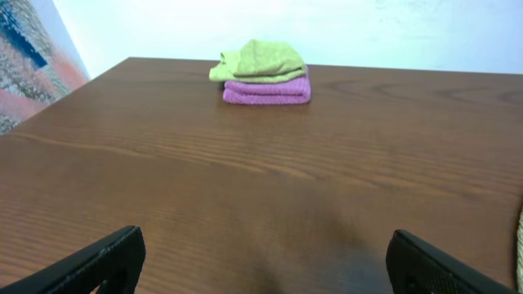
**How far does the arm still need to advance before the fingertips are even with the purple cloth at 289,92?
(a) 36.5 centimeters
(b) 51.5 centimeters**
a

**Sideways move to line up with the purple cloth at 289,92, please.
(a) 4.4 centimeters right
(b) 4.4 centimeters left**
a

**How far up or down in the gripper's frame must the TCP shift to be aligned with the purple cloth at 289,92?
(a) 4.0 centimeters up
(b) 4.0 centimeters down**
b

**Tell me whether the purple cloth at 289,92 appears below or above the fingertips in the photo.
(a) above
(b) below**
a

